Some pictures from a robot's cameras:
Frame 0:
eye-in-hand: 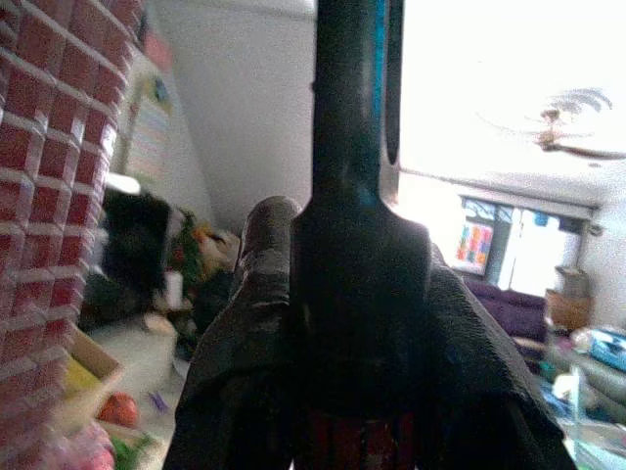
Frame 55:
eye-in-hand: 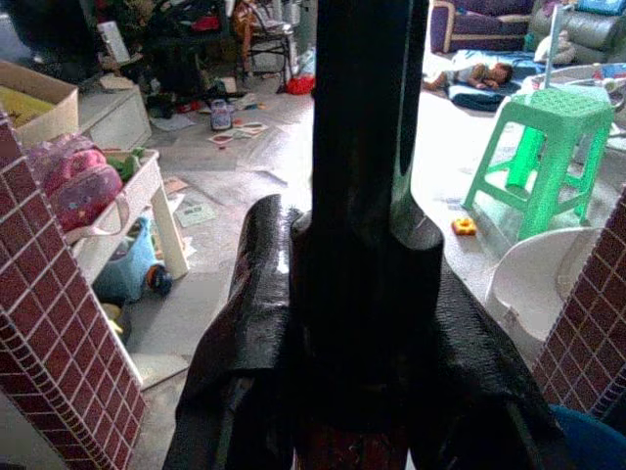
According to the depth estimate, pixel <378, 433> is 7.0 cm from the camera.
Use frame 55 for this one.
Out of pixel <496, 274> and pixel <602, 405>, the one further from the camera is pixel <496, 274>.
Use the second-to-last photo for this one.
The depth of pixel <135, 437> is 91.5 cm.
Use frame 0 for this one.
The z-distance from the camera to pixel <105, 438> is 81.0 cm.
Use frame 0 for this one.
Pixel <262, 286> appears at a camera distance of 7.1 cm.
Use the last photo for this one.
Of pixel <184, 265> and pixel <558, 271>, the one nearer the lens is pixel <558, 271>.
